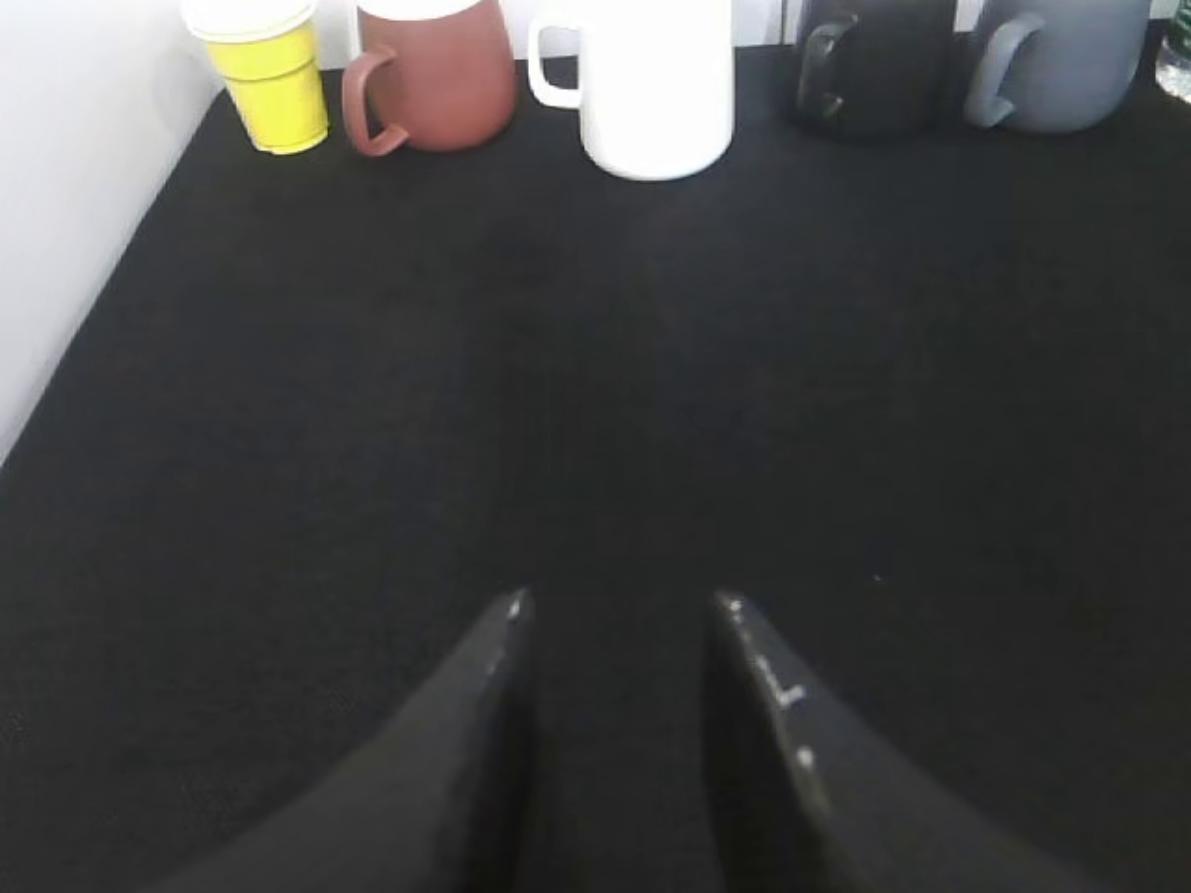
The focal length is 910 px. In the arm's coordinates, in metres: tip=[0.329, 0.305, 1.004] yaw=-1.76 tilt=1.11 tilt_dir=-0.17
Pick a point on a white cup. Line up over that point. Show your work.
White cup: pixel (652, 82)
Spot straight below the gripper: below the image
Gap right in the image ≈ 0.019 m
Gap up in the image ≈ 0.402 m
Image right, in the arm's axes = (cos(yaw), sin(yaw)) = (cos(-1.76), sin(-1.76)) = (-0.188, -0.982)
Image up, in the arm's axes = (-sin(yaw), cos(yaw)) = (0.982, -0.188)
Move = gap right · image right + gap up · image up = 0.019 · (-0.188, -0.982) + 0.402 · (0.982, -0.188) = (0.391, -0.094) m
Target = tip + move = (0.329, 0.305) + (0.391, -0.094) = (0.720, 0.211) m
Length of the move = √(0.391² + (-0.094)²) = 0.402 m
Lined up already (within 0.02 m)? 0.402 ≥ 0.02, so no
